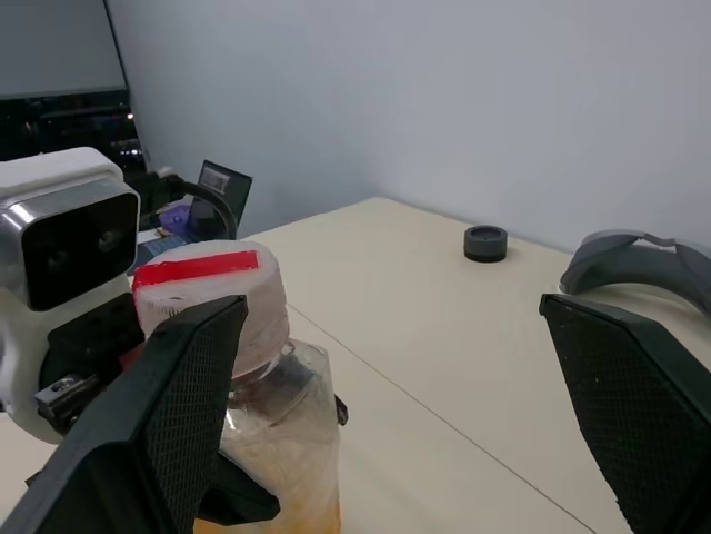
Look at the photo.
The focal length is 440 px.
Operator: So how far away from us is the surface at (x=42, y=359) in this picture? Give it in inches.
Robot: The camera is 6.3 inches from the surface at (x=42, y=359).
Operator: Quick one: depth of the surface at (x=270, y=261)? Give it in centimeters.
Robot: 13.0 centimeters from the camera.
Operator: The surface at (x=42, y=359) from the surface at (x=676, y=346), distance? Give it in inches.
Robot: About 7.4 inches.
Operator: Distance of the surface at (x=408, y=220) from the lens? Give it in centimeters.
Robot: It's roughly 79.4 centimeters from the lens.
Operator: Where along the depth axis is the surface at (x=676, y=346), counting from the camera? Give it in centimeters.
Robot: About 7.0 centimeters from the camera.
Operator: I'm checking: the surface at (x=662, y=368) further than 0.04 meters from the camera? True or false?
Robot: true
